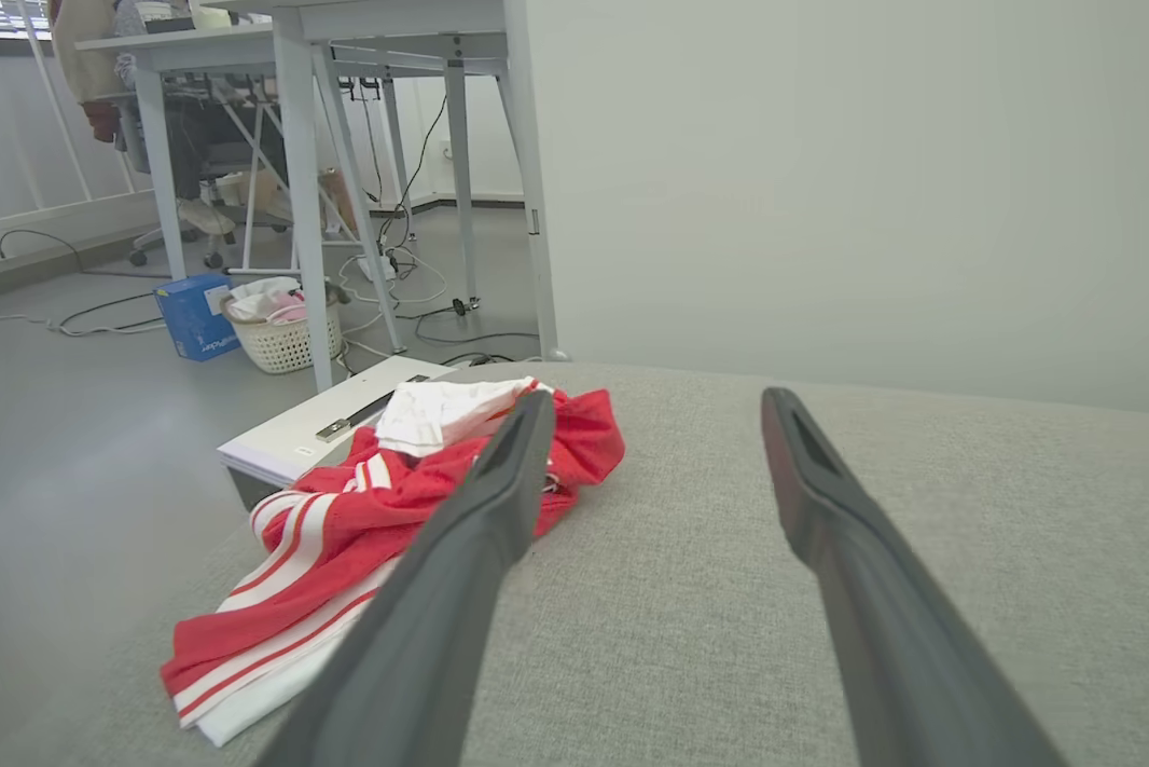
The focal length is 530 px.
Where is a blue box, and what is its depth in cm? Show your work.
Location: (188, 298)
Edges: (188, 277), (208, 358)
Size in pixels = sqrt((208 - 188)^2 + (358 - 277)^2) = 83 px
Actual size: about 21.6 cm
Distance from the camera = focal length * actual size / size in pixels = 530 * 21.6 / 83 = 137.9 cm
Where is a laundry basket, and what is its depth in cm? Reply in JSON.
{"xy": [274, 341], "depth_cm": 124.9}
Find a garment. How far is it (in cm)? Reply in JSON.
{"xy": [336, 526], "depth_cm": 23.6}
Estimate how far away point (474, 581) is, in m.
0.07
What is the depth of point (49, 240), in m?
2.06
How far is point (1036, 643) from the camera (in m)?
0.23
